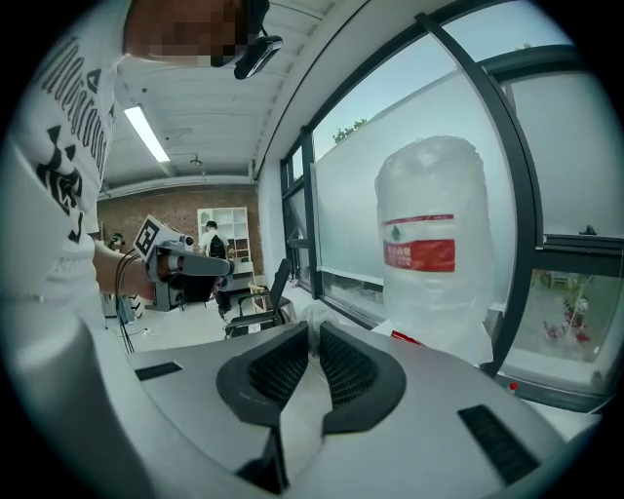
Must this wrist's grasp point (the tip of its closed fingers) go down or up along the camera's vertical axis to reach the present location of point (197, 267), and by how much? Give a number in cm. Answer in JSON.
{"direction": "up", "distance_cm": 2.7}

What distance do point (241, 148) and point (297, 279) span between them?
263.3cm

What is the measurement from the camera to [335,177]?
134.1cm

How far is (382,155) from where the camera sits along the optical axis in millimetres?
862

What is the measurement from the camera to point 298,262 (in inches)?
99.60

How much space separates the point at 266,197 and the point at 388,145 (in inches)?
86.55

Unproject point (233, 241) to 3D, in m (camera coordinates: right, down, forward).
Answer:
(-1.747, -0.210, 2.909)

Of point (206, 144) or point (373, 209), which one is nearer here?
point (373, 209)

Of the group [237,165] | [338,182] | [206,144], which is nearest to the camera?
[338,182]

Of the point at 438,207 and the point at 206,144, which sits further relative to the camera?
the point at 206,144

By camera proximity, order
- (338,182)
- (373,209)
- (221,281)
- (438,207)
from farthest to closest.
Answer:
(338,182)
(373,209)
(221,281)
(438,207)

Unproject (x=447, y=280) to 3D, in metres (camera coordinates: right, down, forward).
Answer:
(0.226, 0.050, 0.200)

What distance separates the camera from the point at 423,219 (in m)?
0.222

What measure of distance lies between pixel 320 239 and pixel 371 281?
2.717ft

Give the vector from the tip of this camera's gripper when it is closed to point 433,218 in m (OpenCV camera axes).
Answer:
(0.209, -0.108, 0.103)

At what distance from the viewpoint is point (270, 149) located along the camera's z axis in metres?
2.118

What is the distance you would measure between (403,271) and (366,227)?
90.0 centimetres

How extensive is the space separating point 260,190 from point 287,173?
76.3 centimetres

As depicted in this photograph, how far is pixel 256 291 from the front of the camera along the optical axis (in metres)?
1.529

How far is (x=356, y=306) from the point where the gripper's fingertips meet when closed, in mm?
1468

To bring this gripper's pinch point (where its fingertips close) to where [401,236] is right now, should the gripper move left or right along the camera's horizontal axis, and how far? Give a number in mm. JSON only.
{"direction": "right", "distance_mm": 175}

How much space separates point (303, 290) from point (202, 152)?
305.2 cm

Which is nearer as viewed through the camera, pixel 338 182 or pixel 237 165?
pixel 338 182

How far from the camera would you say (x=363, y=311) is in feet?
4.307

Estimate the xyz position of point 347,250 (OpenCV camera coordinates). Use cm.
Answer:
(29.9, 0.0, 133.9)

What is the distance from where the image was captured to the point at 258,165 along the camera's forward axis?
8.824 feet

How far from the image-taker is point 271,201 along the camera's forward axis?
2.456 metres
